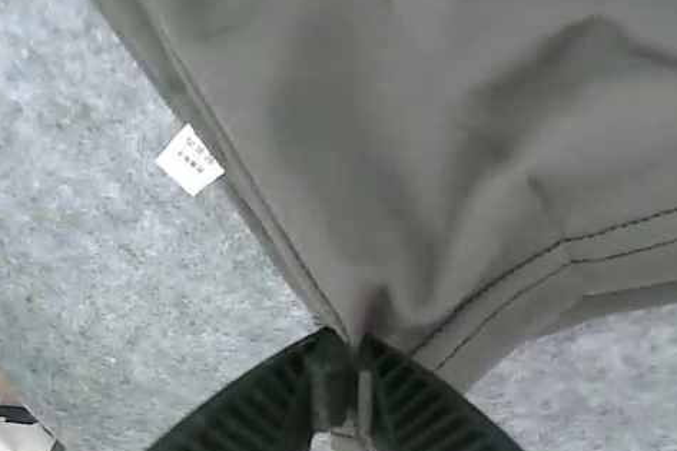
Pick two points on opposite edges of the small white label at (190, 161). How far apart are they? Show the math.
Actual size ≈ 1.5 cm
Endpoints: (170, 142), (211, 182)
Apparent size = √((211 - 170)² + (182 - 142)²) = 57 px
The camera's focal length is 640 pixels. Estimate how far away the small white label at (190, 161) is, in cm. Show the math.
Depth = focal length × actual size / apparent size = 640 × 1.5 / 57 = 16.8 cm
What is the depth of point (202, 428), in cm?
9.8
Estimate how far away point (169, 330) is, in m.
0.211
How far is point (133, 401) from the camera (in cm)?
22.7
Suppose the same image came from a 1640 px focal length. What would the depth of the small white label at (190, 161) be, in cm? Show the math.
Depth = focal length × actual size / apparent size = 1640 × 1.5 / 57 = 43.2 cm
